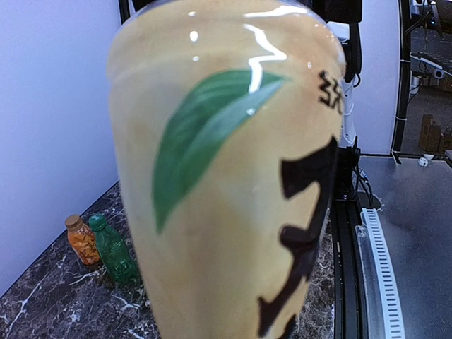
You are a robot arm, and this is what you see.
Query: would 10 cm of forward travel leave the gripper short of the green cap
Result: Yes
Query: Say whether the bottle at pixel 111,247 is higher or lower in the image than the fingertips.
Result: Higher
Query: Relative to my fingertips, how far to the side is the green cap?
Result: Left by 21.5 cm
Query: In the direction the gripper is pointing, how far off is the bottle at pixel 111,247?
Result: 23.9 cm
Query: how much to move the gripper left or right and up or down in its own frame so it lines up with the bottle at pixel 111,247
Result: Left by 19.9 cm, down by 20.0 cm
